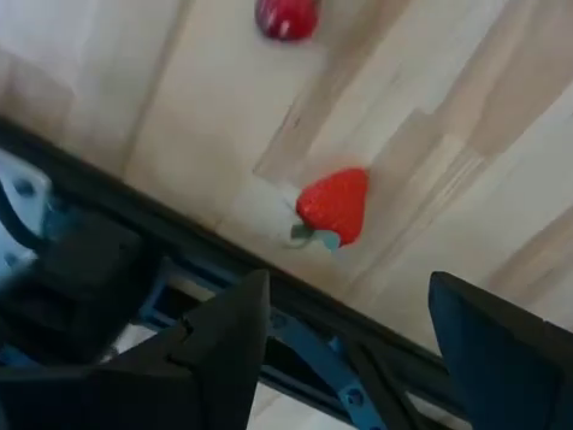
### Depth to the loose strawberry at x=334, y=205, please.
183 mm

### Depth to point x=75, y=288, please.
164 mm

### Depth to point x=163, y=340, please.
68 mm

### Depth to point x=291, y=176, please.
198 mm

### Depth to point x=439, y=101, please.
168 mm

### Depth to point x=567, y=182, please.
179 mm

